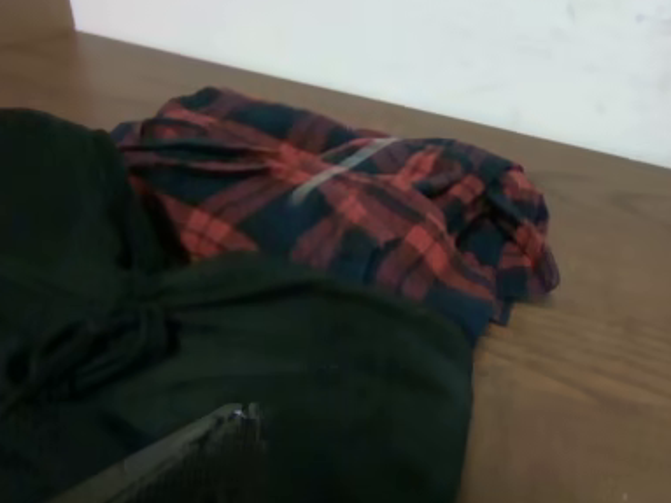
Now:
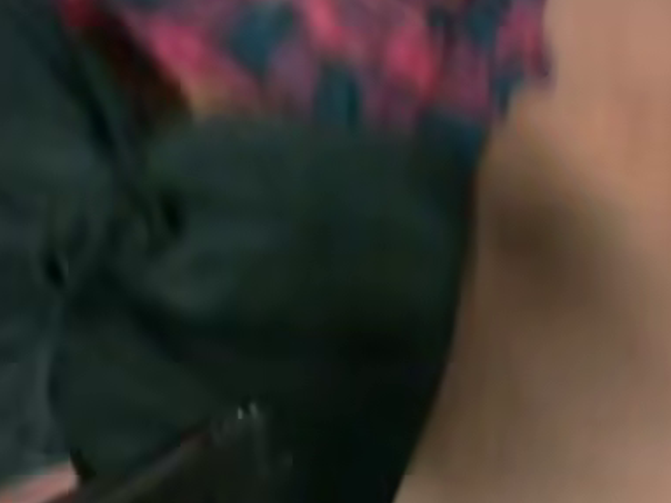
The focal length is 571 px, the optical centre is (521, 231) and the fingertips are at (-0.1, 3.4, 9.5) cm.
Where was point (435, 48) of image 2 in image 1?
[450, 243]
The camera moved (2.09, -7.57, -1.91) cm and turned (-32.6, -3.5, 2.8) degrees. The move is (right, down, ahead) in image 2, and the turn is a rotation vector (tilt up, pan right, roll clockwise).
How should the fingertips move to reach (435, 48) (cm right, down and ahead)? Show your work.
In image 1: (450, 243)
Lens distortion: small
Corrected for the turn = (450, 243) rotated by (32.6, 3.5, -2.8) degrees = (469, -113)
Parallax in y = -113 − 48 = -161 px
Pixels from centre = -113 − 231 = -344 px
Depth = (focal length × move down − pixels from centre × move ahead) ÷ parallax = (571 × (-7.57) − (-344) × (-1.91)) ÷ (-161) = (-4322.47 − 657.04) ÷ (-161) = -4979.51 ÷ (-161) = 30.9 cm
Right of the camera = (x − centre x) × depth ÷ focal length = (435 − 521) × 30.9 ÷ 571 = -4.7 cm
Down from the camera = (y − centre y) × depth ÷ focal length = (48 − 231) × 30.9 ÷ 571 = -9.9 cm
Offset = (right, down, depth) − fingertips = (-4.7, -9.9, 30.9) − (-0.1, 3.4, 9.5) = (-4.6, -13.3, 21.4) cm
Between the fingers? no
